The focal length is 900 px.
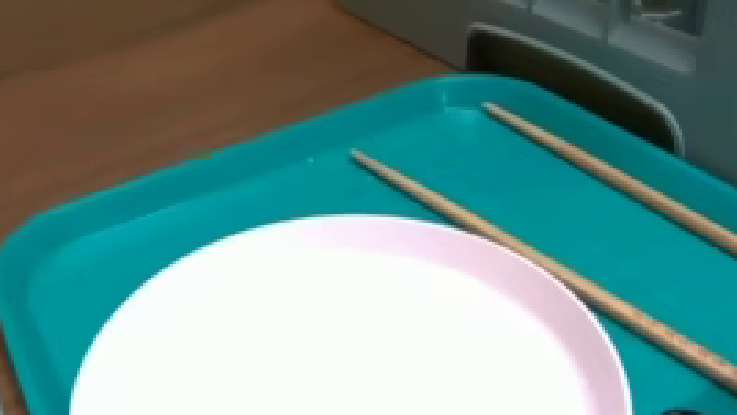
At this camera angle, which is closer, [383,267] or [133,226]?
[383,267]

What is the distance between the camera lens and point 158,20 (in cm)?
63.0

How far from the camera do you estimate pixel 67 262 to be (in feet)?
1.327

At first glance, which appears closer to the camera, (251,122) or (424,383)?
(424,383)

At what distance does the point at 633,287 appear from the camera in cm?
38.2

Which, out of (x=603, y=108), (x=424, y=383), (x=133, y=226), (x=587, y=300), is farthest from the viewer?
(x=603, y=108)

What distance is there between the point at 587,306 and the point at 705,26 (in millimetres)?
136

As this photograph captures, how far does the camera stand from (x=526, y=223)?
420 mm

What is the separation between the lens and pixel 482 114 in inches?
19.72

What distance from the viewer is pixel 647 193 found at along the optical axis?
42.6 cm

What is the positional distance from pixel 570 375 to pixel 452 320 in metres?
0.051

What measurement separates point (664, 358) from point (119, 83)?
14.57 inches

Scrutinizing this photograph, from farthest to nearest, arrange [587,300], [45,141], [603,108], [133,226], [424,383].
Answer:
[45,141] → [603,108] → [133,226] → [587,300] → [424,383]

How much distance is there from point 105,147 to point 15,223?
80mm

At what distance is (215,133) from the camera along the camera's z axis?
50.5cm

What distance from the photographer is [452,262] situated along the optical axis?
375 millimetres

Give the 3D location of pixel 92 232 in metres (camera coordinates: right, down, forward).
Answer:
(-0.134, 0.013, 0.421)

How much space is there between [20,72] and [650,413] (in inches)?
17.87

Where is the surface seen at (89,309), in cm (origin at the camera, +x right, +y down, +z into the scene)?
(-12.0, 4.4, 37.7)

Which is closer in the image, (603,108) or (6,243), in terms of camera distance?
(6,243)

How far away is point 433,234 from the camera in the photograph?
0.379 m

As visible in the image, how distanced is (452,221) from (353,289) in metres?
0.068

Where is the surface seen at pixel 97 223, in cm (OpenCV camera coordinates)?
(-13.2, 0.9, 42.3)
